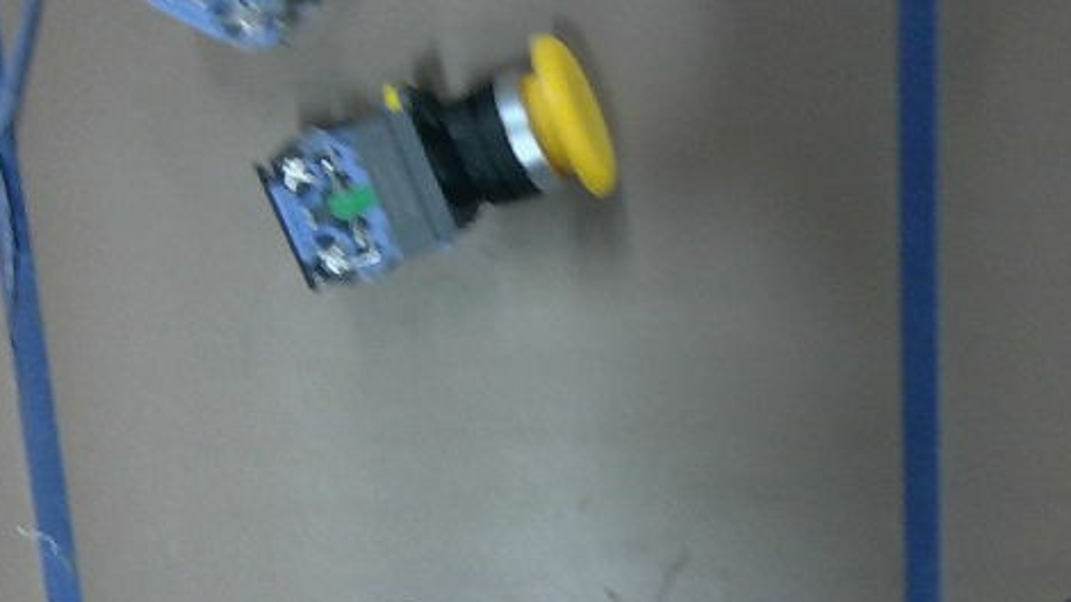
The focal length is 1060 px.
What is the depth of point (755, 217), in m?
0.28
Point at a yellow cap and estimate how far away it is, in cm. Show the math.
Location: (561, 106)
Endpoints: (534, 37), (597, 196)
Span in the image = √((597 - 534)² + (196 - 37)²) = 171 px
Physical span ≈ 4.1 cm
Depth = focal length × physical span / span in the image = 1060 × 4.1 / 171 = 25.4 cm
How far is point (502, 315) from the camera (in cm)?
28.4
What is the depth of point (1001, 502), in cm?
29.1
